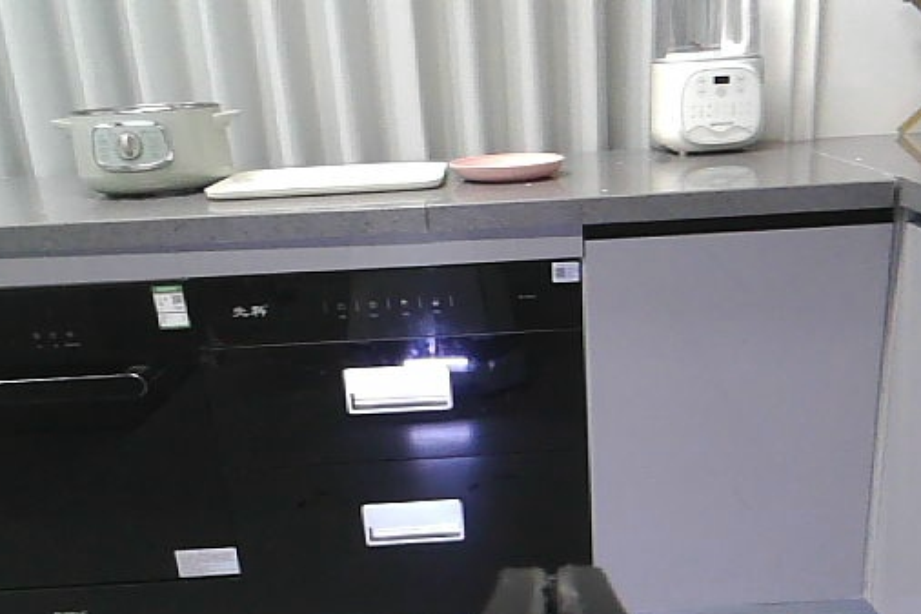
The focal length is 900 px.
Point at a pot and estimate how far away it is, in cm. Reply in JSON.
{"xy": [142, 146], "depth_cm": 142.5}
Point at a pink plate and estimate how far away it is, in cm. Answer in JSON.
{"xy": [506, 164], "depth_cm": 145.0}
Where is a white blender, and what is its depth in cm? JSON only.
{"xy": [708, 64], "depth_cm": 163.3}
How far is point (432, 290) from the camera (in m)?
1.346
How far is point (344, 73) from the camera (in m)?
1.805
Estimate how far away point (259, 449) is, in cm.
143.3
